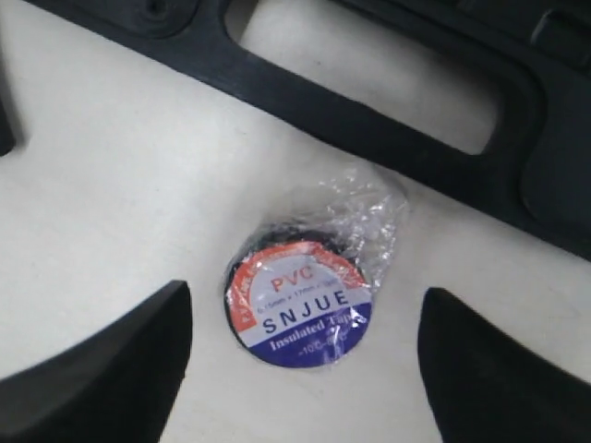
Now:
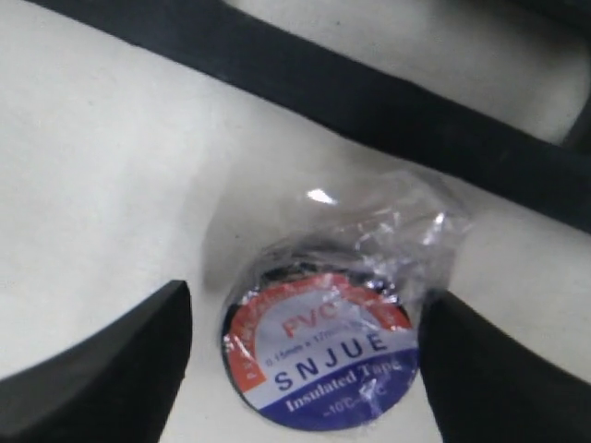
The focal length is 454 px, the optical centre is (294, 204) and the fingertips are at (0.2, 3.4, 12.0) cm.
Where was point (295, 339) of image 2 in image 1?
[281, 293]
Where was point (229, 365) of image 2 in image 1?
[229, 311]
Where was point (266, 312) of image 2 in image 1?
[260, 270]
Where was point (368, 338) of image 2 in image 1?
[335, 294]
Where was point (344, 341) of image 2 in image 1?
[317, 297]
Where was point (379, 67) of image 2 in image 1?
[344, 94]
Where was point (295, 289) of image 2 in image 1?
[283, 252]
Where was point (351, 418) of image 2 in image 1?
[319, 358]
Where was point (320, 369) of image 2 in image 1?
[298, 318]
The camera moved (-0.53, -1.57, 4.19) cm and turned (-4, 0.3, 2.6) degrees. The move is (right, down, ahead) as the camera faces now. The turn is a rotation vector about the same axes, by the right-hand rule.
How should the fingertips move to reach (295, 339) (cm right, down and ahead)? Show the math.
In image 1: (281, 293)
Lens distortion: small
With the camera's turn undone = (281, 293) rotated by (4, -0.3, -2.6) degrees = (282, 261)
Parallax in y = 261 - 339 = -78 px
Pixels from centre = 261 - 204 = 57 px
Depth = (focal length · move down - pixels from centre · move ahead) / parallax = (454 · (-1.57) - 57 · 4.19) / (-78) = (-712.78 - 238.83) / (-78) = -951.61 / (-78) = 12.2 cm
Right of the camera = (x - centre x) · depth / focal length = (295 - 294) · 12.2 / 454 = 0.0 cm
Down from the camera = (y - centre y) · depth / focal length = (339 - 204) · 12.2 / 454 = 3.6 cm
From the fingertips = (right, down, depth) - fingertips = (0.0, 3.6, 12.2) - (0.2, 3.4, 12.0) = (-0.2, 0.2, 0.2) cm
Would the fingertips close on that exact spot? yes
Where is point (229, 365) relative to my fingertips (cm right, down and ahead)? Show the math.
In image 1: (229, 311)
Lens distortion: small
With the camera's turn undone = (229, 311) rotated by (4, -0.3, -2.6) degrees = (232, 281)
Parallax in y = 281 - 365 = -84 px
Pixels from centre = 281 - 204 = 77 px
Depth = (focal length · move down - pixels from centre · move ahead) / parallax = (454 · (-1.57) - 77 · 4.19) / (-84) = (-712.78 - 322.63) / (-84) = -1035.41 / (-84) = 12.3 cm
Right of the camera = (x - centre x) · depth / focal length = (229 - 294) · 12.3 / 454 = -1.8 cm
Down from the camera = (y - centre y) · depth / focal length = (365 - 204) · 12.3 / 454 = 4.4 cm
From the fingertips = (right, down, depth) - fingertips = (-1.8, 4.4, 12.3) - (0.2, 3.4, 12.0) = (-2.0, 1.0, 0.3) cm
Would the fingertips close on that exact spot? maybe
